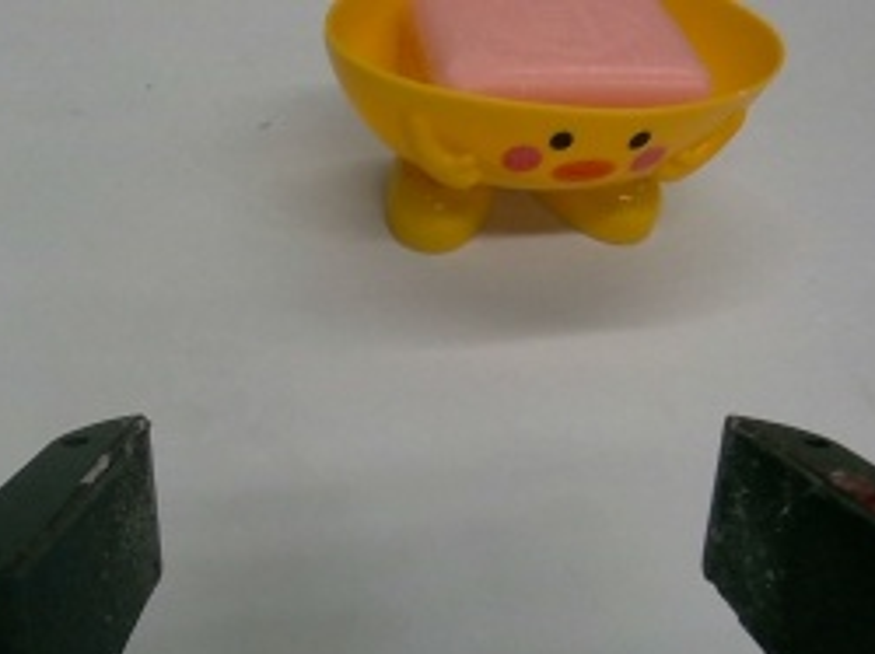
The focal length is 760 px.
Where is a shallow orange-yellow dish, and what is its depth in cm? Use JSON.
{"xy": [586, 155], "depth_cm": 19.2}
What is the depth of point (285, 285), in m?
0.217
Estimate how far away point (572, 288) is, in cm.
22.7
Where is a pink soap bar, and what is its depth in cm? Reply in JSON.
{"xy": [537, 50], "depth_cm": 19.5}
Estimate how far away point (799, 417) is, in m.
0.209
